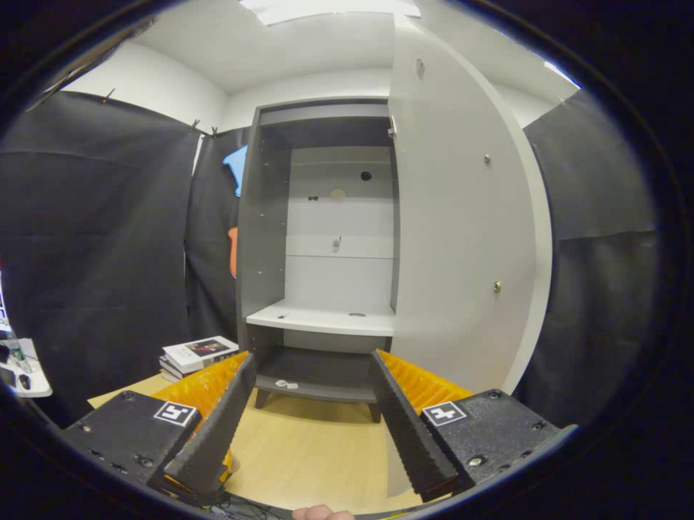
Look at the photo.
Query: Checking: how far is the cabinet at 322,318 from my camera right now?
Result: 510mm
Query: Checking: how far is the open door at 460,238 from my camera right now?
Result: 194mm
Query: Checking: how far is the spot at 491,362 from my camera right now?
Result: 116mm
Query: Checking: how far is the spot at 457,217 from my camera right now?
Result: 198mm
Query: Checking: how far is the spot at 311,179 from my camera right now?
Result: 708mm
Query: Checking: how far is the spot at 335,230 from my camera right now?
Result: 701mm
